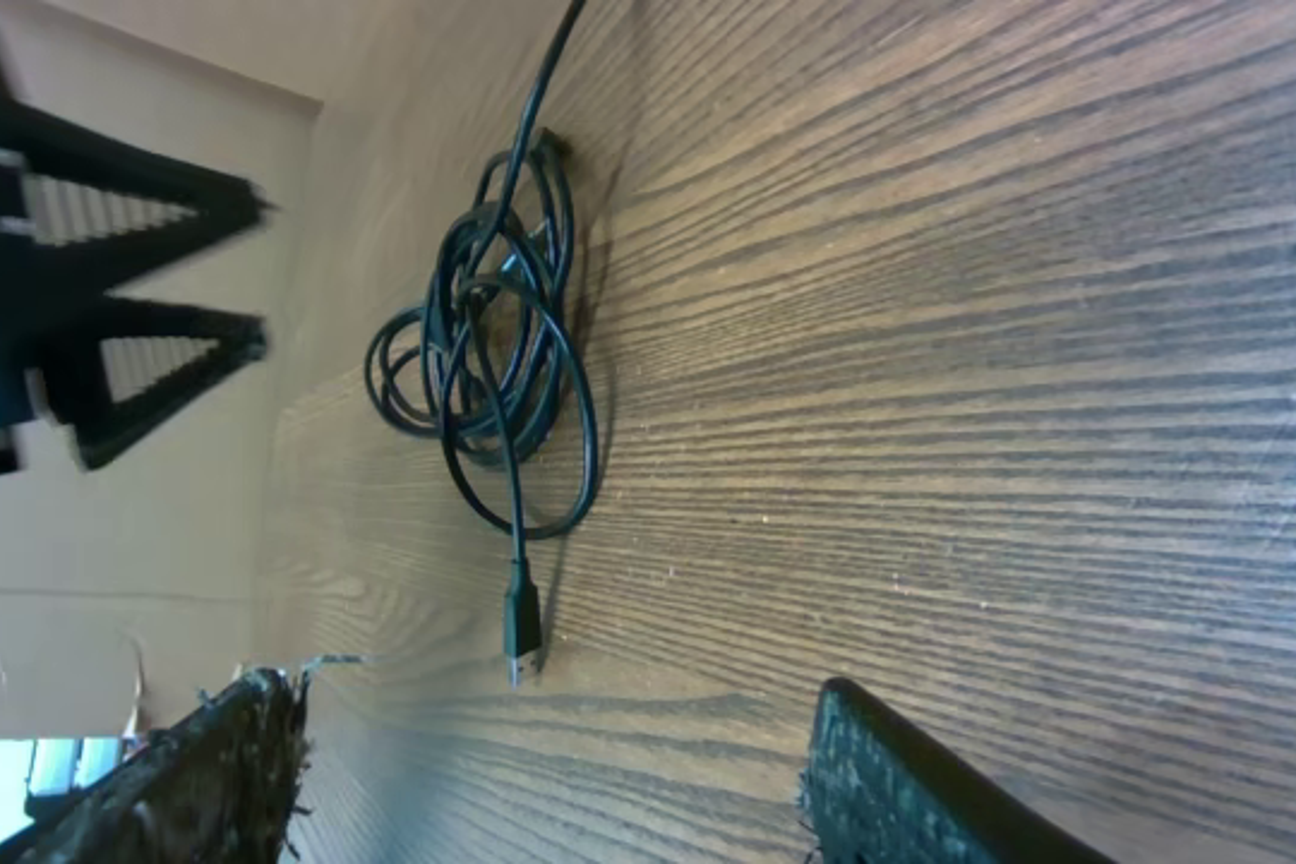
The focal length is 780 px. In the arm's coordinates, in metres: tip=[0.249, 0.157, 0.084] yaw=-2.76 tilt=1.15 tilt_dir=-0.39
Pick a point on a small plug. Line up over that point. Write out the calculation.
Small plug: pixel (522, 608)
Spot straight below the gripper: (1016, 688)
Error right in the picture: about -0.185 m
Error up in the picture: about 0.019 m
Picture right, in the arm's axes = (cos(yaw), sin(yaw)) = (cos(-2.76), sin(-2.76)) = (-0.928, -0.372)
Picture up, in the arm's axes = (-sin(yaw), cos(yaw)) = (0.372, -0.928)
Move = error right * picture right + error up * picture up = -0.185 * (-0.928, -0.372) + 0.019 * (0.372, -0.928) = (0.179, 0.051) m
New position = tip + move = (0.249, 0.157) + (0.179, 0.051) = (0.428, 0.208) m
Distance to move = sqrt(0.179^2 + 0.051^2) = 0.186 m
Lined up already (within 0.02 m)? 0.186 >= 0.02, so no
